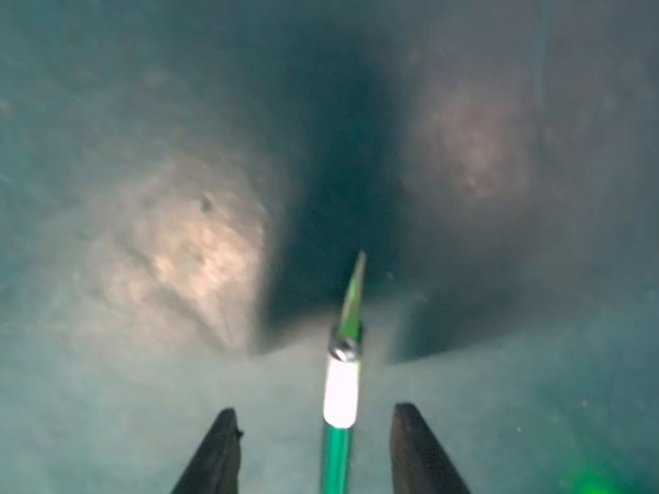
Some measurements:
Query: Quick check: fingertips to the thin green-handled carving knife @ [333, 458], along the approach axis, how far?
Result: 1.4 cm
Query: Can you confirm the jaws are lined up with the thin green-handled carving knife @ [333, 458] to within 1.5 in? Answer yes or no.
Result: yes
